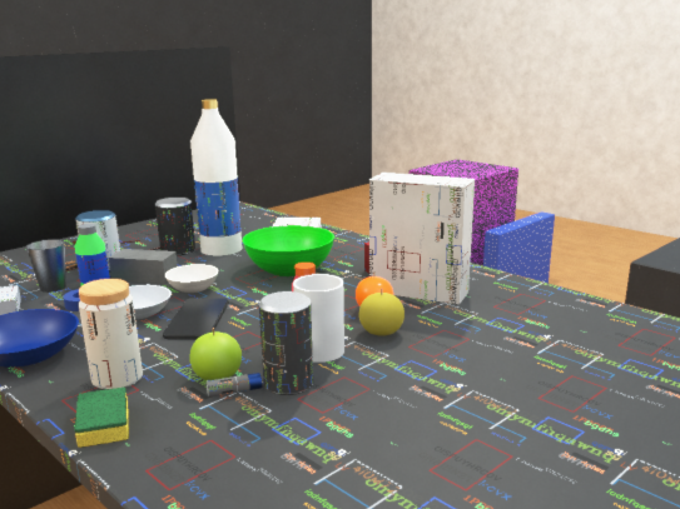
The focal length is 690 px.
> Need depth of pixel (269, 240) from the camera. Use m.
1.41
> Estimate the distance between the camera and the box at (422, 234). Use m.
1.17
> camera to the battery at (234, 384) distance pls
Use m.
0.89
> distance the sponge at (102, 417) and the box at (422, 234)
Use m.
0.60
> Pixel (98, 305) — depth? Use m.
0.87
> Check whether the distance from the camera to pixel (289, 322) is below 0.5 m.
No.
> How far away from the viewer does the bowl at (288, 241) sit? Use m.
1.42
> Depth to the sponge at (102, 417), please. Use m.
0.80
